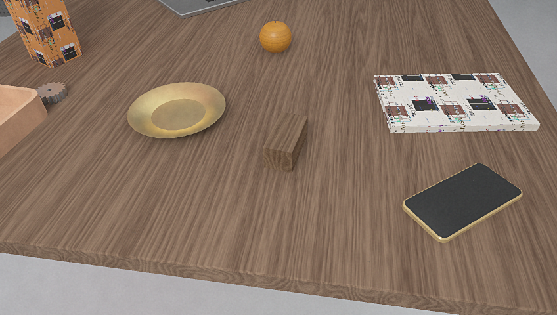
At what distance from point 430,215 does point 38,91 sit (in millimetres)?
650

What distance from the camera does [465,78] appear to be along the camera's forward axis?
68.3 cm

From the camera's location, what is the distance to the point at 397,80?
68.4cm

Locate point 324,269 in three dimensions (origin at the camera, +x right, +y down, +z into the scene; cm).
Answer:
(4.9, 12.0, 42.4)

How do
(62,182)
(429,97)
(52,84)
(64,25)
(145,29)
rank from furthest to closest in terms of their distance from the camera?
(145,29) > (64,25) > (52,84) > (429,97) > (62,182)

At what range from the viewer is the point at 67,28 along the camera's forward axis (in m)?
0.76

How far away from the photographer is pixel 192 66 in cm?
76.0

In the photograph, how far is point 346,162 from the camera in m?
0.55

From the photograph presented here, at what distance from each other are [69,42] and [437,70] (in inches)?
27.73

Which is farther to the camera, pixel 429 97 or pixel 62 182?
pixel 429 97

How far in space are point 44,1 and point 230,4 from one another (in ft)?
1.37

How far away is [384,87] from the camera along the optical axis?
0.67m

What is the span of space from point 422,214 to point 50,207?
45.8 cm

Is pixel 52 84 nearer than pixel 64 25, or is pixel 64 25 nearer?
pixel 52 84

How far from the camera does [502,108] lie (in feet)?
2.02

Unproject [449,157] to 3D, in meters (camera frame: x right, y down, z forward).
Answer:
(0.237, 0.000, 0.551)

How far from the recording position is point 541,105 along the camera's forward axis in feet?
2.10
